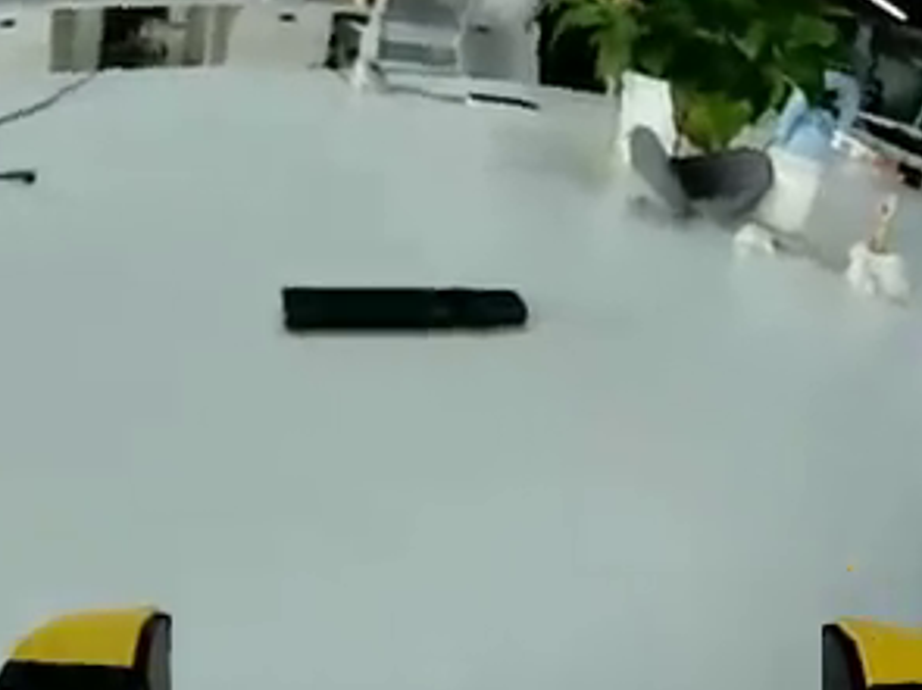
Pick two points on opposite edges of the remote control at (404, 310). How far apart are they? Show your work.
True span ≈ 15.1 cm
Endpoints: (282, 310), (526, 310)
Span in pixels = 526 − 282 = 244 px
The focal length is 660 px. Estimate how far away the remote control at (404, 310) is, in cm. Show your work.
Depth = focal length × true span ÷ span in pixels = 660 × 15.1 ÷ 244 = 40.8 cm
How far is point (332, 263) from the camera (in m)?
0.44
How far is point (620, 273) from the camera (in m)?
0.53
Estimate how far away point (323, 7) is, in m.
2.46
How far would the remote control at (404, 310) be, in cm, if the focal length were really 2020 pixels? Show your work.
Depth = focal length × true span ÷ span in pixels = 2020 × 15.1 ÷ 244 = 125.0 cm
